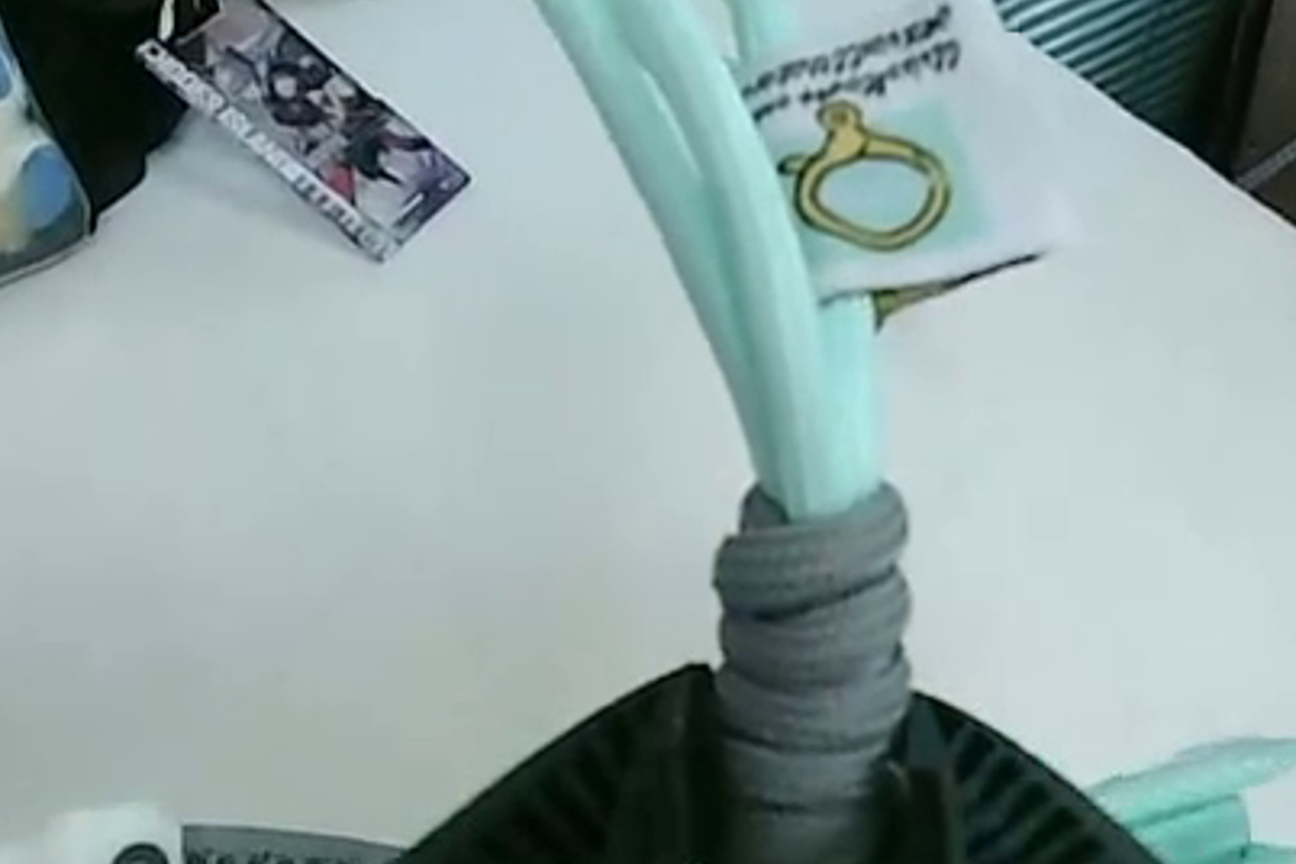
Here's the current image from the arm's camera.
### How far into the scene is the flat printed card near x=301, y=111, counting from the camera, in cm? Reply in plain English.
The flat printed card near x=301, y=111 appears at a camera distance of 46.6 centimetres.

### The flat printed card near x=301, y=111, length end to end, in cm? Reply in plain English.
Along its longest axis, the flat printed card near x=301, y=111 measures 9.1 centimetres.

